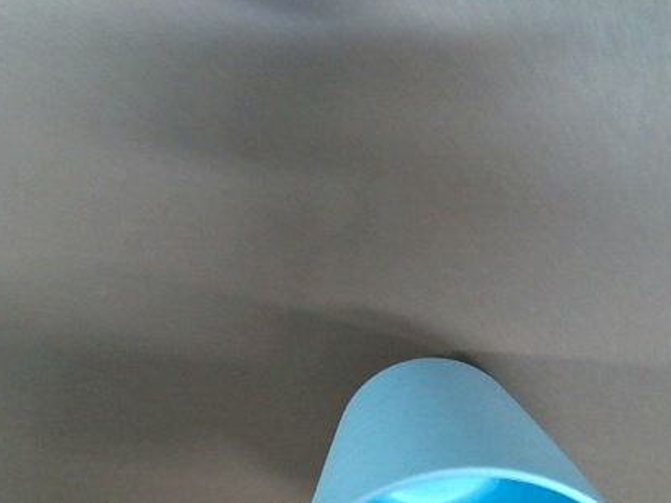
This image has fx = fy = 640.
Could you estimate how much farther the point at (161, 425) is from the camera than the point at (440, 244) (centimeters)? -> 3.5
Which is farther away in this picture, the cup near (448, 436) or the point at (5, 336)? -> point at (5, 336)
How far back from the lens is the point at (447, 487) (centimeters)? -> 21.1
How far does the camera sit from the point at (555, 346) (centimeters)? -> 19.6
